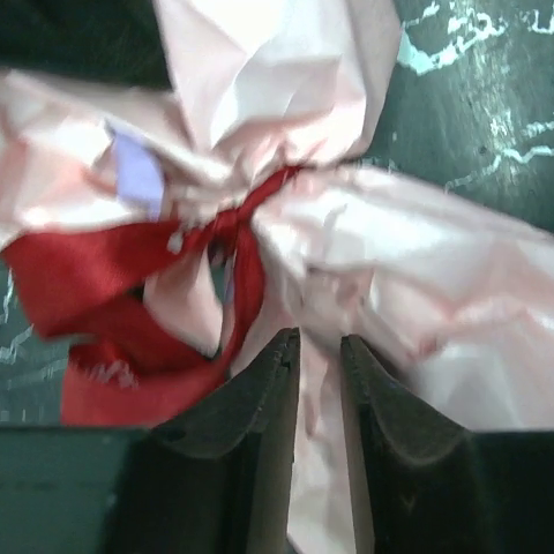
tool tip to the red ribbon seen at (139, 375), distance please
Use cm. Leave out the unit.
5.4
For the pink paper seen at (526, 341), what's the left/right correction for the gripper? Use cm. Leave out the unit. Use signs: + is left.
-5.4
